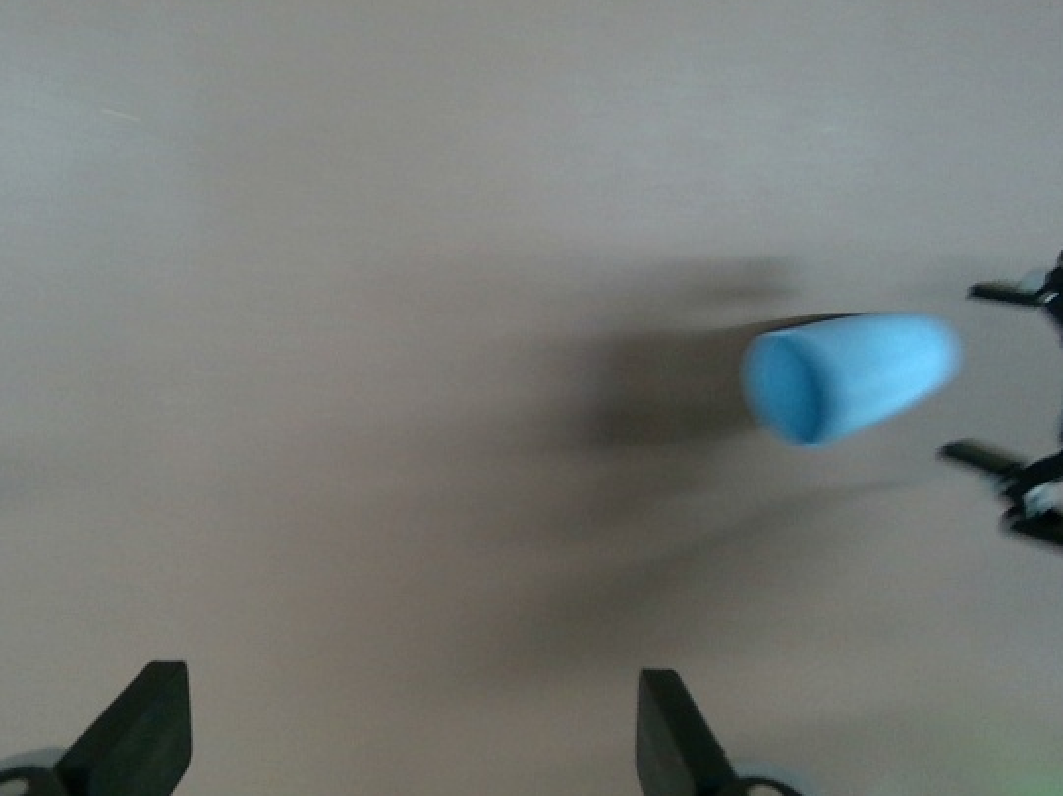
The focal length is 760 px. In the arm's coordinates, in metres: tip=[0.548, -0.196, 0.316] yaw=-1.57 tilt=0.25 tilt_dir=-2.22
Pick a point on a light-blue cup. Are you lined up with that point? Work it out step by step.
Light-blue cup: at (824, 380)
Where the gripper would land: (340, 404)
Error right in the picture ≈ 0.262 m
Error up in the picture ≈ 0.018 m
Picture right, in the arm's axes = (cos(yaw), sin(yaw)) = (cos(-1.57), sin(-1.57)) = (0.001, -1.000)
Picture up, in the arm's axes = (-sin(yaw), cos(yaw)) = (1.000, 0.001)
Move = error right × picture right + error up × picture up = 0.262 × (0.001, -1.000) + 0.018 × (1.000, 0.001) = (0.018, -0.262) m
New position = tip + move = (0.548, -0.196) + (0.018, -0.262) = (0.566, -0.458) m
Length of the move = √(0.018² + (-0.262)²) = 0.263 m
Lined up (within 0.02 m)? 0.263 ≥ 0.02, so no
